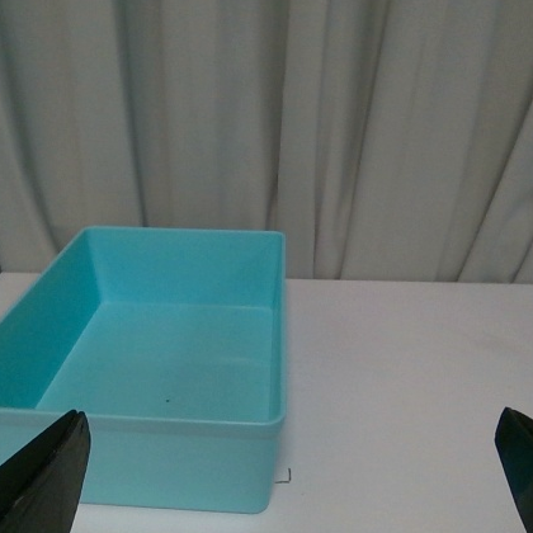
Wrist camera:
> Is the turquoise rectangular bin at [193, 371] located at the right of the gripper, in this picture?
no
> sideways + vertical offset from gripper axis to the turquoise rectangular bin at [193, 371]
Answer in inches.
left by 2.2in / down by 9.7in
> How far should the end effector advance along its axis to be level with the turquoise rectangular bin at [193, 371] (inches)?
approximately 13.4in
